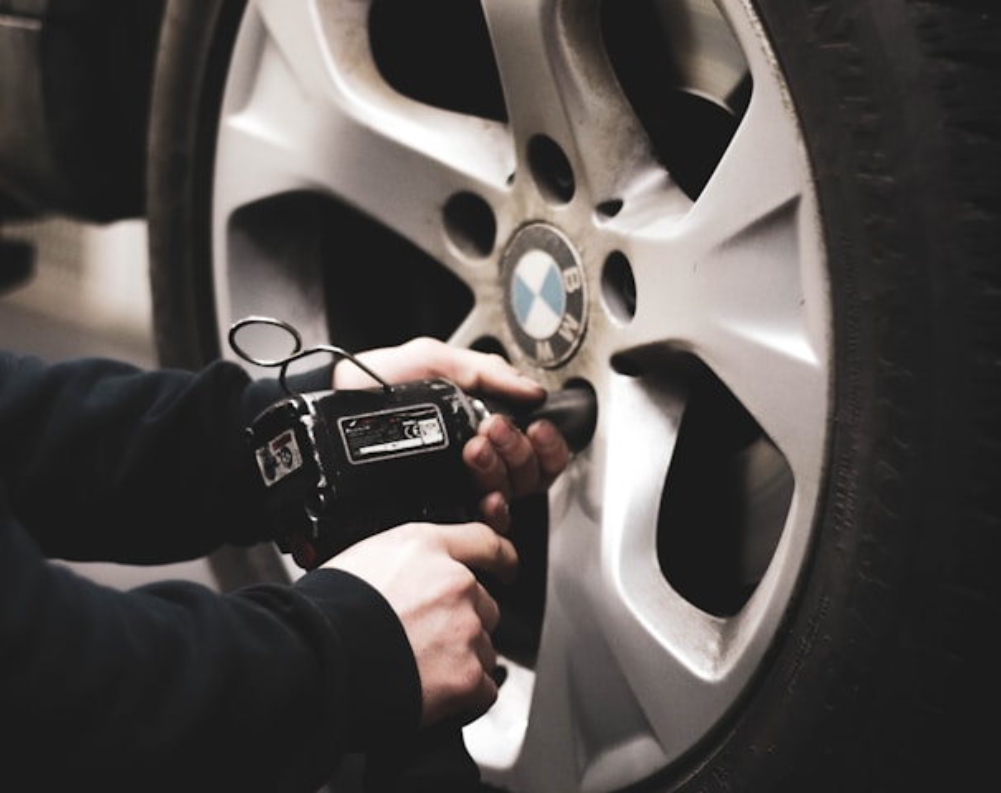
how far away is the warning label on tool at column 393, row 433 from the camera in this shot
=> I'd estimate 102 cm.
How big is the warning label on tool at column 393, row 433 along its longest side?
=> I'd put the warning label on tool at column 393, row 433 at 5 cm.
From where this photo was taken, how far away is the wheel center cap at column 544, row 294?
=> Around 111 cm.
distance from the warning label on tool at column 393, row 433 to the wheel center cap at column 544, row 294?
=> My estimate is 13 cm.
